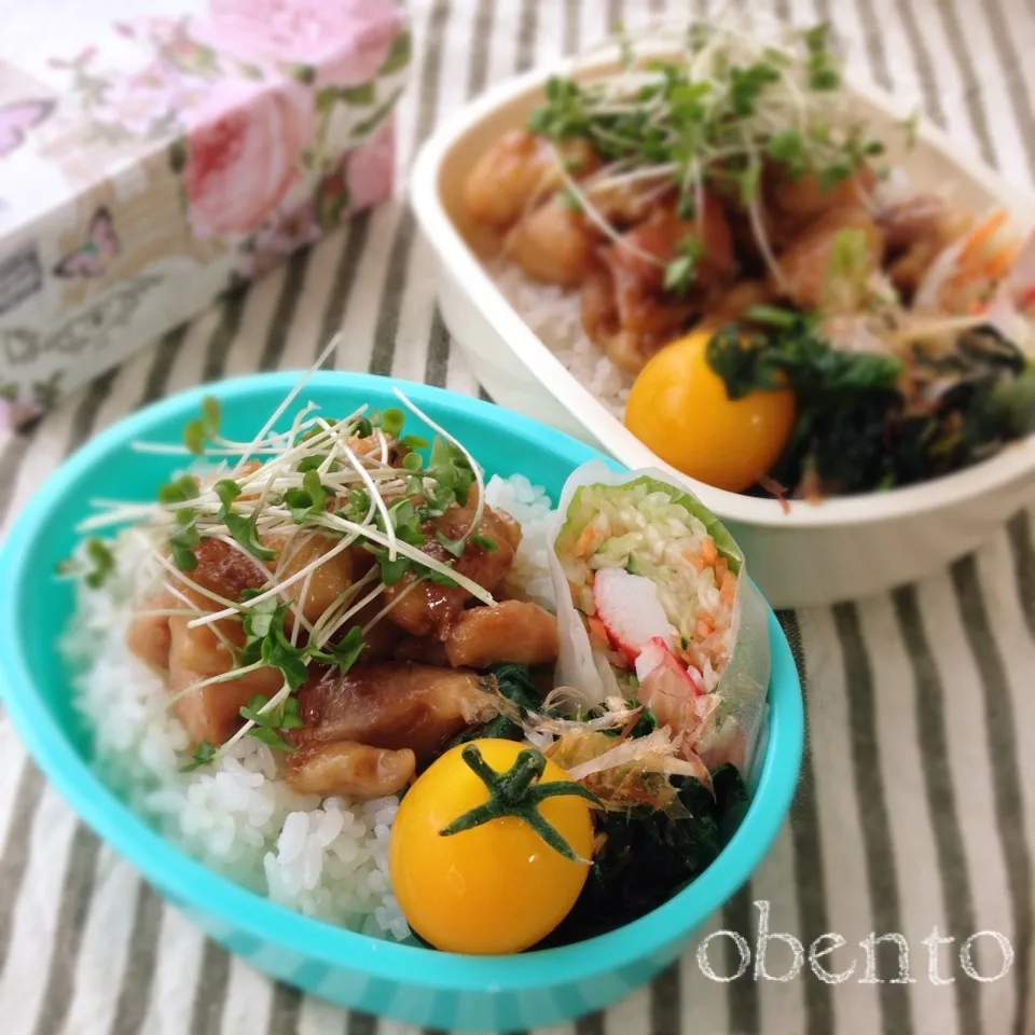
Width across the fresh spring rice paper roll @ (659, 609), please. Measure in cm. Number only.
4

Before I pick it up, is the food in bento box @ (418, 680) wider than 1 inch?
Yes

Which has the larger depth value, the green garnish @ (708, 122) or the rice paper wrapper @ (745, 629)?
green garnish

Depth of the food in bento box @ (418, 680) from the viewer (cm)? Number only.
25

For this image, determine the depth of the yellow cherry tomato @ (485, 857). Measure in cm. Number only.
22

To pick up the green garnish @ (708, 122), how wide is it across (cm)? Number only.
7

